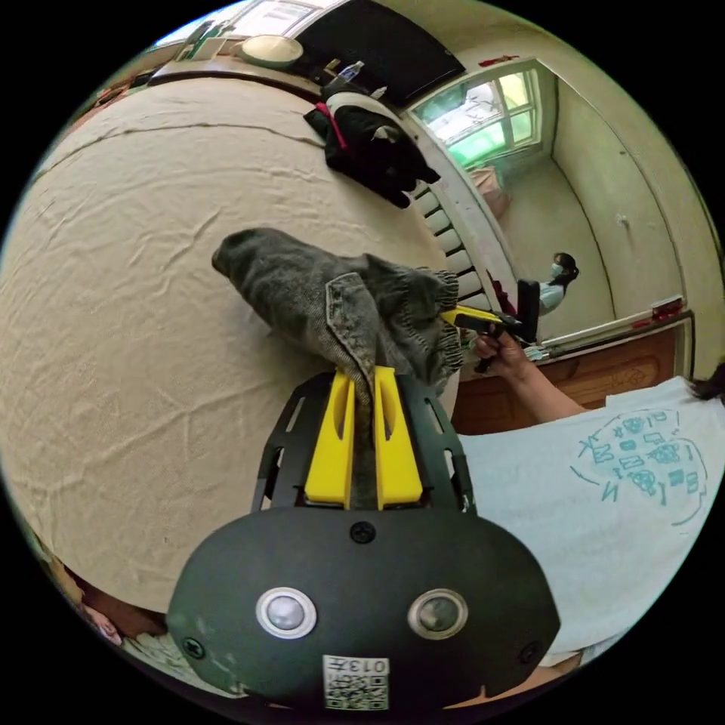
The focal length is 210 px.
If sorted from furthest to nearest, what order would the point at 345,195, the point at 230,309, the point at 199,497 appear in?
the point at 345,195 > the point at 230,309 > the point at 199,497

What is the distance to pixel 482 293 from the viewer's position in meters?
1.386

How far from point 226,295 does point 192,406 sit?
6.44 inches

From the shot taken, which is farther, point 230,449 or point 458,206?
point 458,206

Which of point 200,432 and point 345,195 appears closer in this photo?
point 200,432

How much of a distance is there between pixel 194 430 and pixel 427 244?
1.055 m

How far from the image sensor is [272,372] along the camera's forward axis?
298 millimetres

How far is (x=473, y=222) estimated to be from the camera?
46.95 inches

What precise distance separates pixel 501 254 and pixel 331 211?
4.358 ft

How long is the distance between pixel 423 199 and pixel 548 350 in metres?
1.482

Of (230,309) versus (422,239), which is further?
(422,239)

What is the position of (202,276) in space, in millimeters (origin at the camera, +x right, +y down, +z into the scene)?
(-240, -134, 237)

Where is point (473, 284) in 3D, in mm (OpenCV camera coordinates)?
(792, -621, 1400)

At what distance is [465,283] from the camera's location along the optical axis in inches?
56.56

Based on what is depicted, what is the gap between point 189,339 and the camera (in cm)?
22.0

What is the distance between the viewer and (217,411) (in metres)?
0.233

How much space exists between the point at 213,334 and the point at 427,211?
171.1 centimetres

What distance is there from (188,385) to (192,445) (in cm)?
7.5

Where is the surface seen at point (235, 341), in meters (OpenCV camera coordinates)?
(-0.185, -0.037, 0.265)

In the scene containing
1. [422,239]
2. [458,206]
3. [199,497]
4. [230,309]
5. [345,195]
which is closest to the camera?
[199,497]

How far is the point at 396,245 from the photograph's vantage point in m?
0.652

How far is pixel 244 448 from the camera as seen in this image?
0.246 metres

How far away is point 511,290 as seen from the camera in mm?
1263
